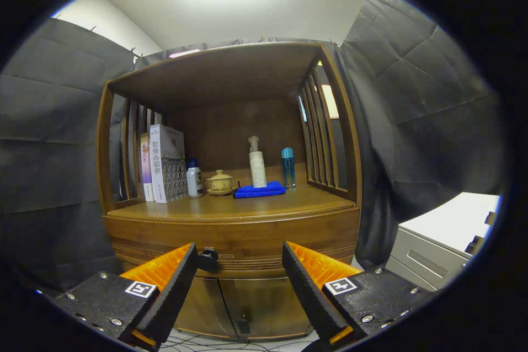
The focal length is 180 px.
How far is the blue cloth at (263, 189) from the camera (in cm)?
45.3
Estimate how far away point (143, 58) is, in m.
1.159
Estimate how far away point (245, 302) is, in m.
0.277
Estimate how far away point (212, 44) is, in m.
1.217
